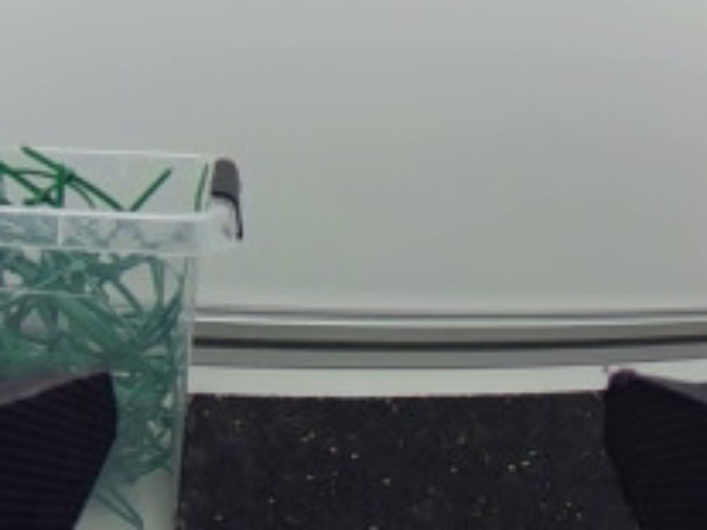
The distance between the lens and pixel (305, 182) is 62.7 cm.
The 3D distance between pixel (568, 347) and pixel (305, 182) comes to 26.9 cm.
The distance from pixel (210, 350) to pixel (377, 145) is 21.4 cm.
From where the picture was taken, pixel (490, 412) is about 53.1 cm away.
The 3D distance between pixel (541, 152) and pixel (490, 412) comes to 24.1 cm.
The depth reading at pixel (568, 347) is 66.0 cm.
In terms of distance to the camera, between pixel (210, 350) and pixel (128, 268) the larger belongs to pixel (210, 350).
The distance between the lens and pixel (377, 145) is 62.7 cm.
